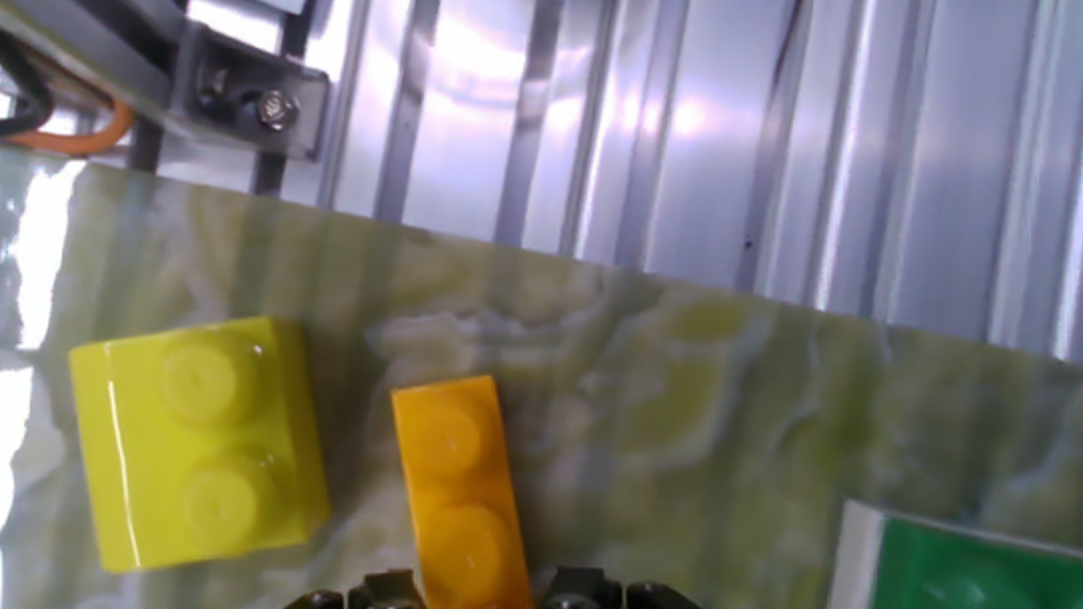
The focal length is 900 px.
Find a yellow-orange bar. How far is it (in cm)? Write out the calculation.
Pixel: (446, 412)
Endpoints: (413, 511), (513, 494)
Apparent size = √((513 − 413)² + (511 − 494)²) = 101 px
Actual size ≈ 3.0 cm
Distance = focal length × actual size / apparent size = 900 × 3.0 / 101 = 26.7 cm
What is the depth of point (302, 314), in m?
0.29
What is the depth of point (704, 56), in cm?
29.5
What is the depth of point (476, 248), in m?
0.29
